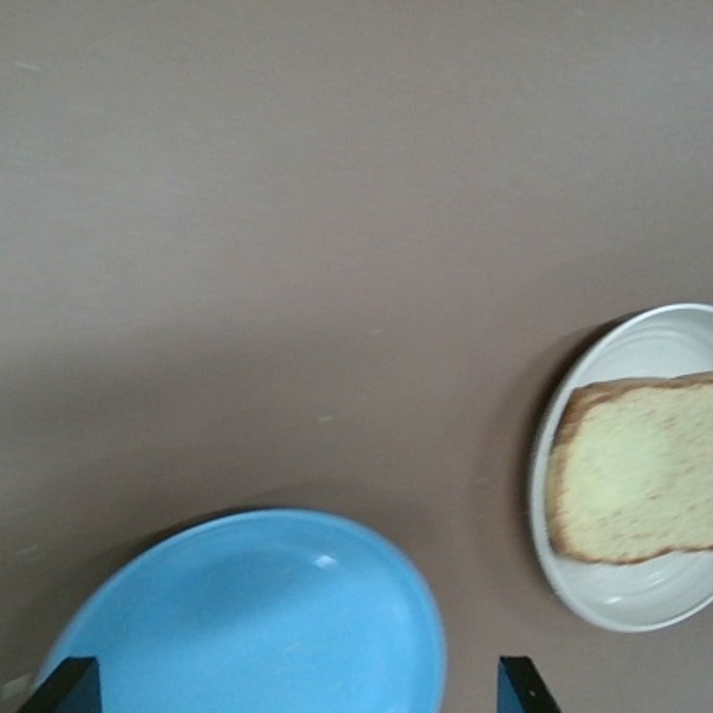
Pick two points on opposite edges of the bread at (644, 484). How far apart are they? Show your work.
Physical size ~ 11.1 cm
Endpoints: (644, 379), (644, 559)
Apparent size = 559 - 379 = 180 px
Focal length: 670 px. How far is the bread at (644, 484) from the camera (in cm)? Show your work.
Depth = focal length * physical size / apparent size = 670 * 11.1 / 180 = 41.3 cm
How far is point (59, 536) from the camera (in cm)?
30.3
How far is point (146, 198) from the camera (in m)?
0.293
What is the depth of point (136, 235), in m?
0.294
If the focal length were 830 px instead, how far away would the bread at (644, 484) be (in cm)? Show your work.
Depth = focal length * physical size / apparent size = 830 * 11.1 / 180 = 51.2 cm
